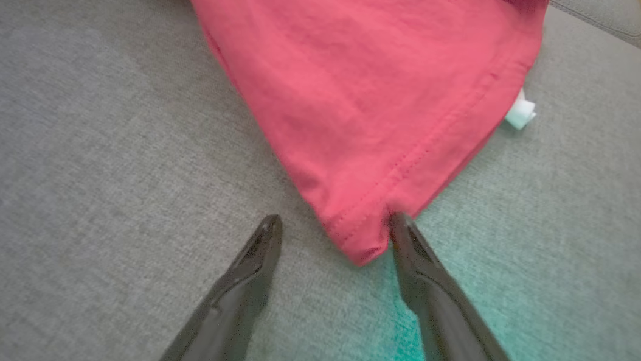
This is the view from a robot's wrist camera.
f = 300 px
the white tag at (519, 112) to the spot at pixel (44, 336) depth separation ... 0.05m
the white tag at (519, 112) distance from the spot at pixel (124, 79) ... 0.17m
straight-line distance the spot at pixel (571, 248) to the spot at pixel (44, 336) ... 0.18m
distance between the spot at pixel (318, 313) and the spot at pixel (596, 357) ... 0.09m
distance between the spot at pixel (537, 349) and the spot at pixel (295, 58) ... 0.14m
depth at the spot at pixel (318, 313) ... 0.09m
